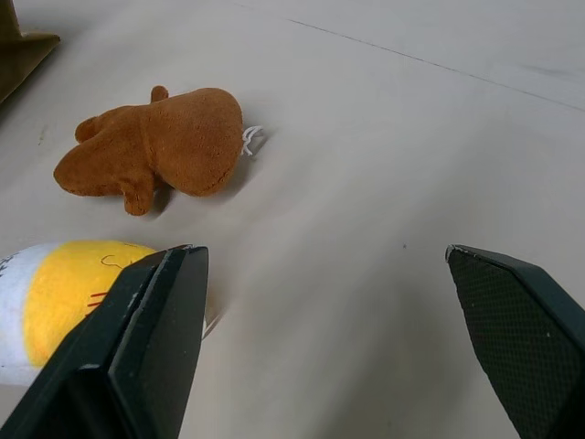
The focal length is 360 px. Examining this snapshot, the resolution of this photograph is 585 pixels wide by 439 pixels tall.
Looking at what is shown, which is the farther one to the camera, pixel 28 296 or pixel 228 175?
pixel 228 175

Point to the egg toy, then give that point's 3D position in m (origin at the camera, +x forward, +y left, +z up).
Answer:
[54,302], at (0.135, 0.088, -0.031)

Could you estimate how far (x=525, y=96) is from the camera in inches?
9.35

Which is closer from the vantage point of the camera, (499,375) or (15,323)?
(499,375)

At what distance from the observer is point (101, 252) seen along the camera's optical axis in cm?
15.1

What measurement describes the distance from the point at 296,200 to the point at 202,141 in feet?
0.20

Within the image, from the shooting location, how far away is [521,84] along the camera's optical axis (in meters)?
0.24

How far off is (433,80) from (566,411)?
235 millimetres

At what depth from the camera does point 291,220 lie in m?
0.20

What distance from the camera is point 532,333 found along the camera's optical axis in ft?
0.22

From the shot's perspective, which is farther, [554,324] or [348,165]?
[348,165]

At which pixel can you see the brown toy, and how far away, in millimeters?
(156, 143), 187 millimeters

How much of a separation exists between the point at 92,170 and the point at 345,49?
196 millimetres

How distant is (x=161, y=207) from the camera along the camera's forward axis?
8.28 inches

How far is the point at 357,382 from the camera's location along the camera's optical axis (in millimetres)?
145

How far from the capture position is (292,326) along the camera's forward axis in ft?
0.53

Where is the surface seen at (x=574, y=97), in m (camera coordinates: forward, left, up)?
(0.235, -0.189, 0.081)

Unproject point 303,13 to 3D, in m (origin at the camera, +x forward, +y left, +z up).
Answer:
(0.296, -0.013, 0.171)
